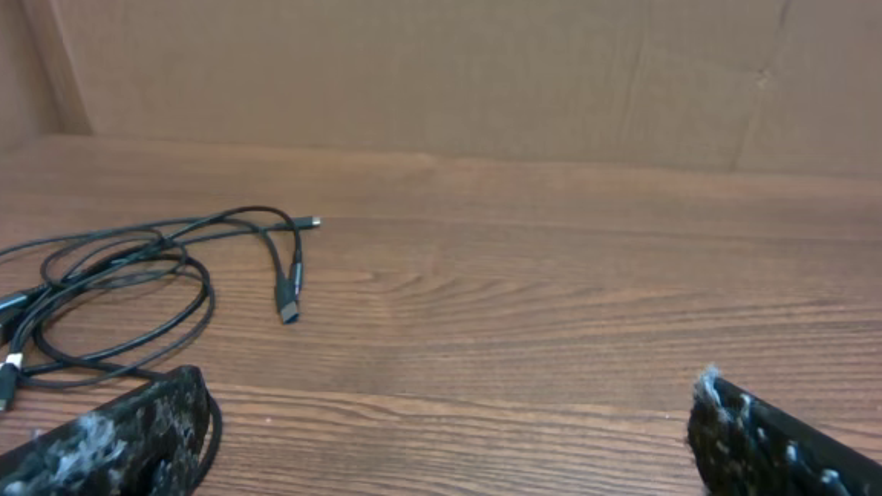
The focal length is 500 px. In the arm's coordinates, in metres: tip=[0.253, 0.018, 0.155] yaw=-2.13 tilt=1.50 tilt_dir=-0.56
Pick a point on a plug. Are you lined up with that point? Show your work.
Plug: at (3, 374)
Spot straight below the gripper: below the picture
Gap right in the picture ≈ -0.257 m
Gap up in the picture ≈ 0.137 m
Picture right, in the arm's axes = (cos(yaw), sin(yaw)) = (cos(-2.13), sin(-2.13)) = (-0.531, -0.848)
Picture up, in the arm's axes = (-sin(yaw), cos(yaw)) = (0.848, -0.531)
Move = gap right × picture right + gap up × picture up = -0.257 × (-0.531, -0.848) + 0.137 × (0.848, -0.531) = (0.253, 0.145) m
Goal = tip + move = (0.253, 0.018) + (0.253, 0.145) = (0.506, 0.163) m
Distance to move = √(0.253² + 0.145²) = 0.292 m
Lined up (within 0.02 m)? 0.292 ≥ 0.02, so no
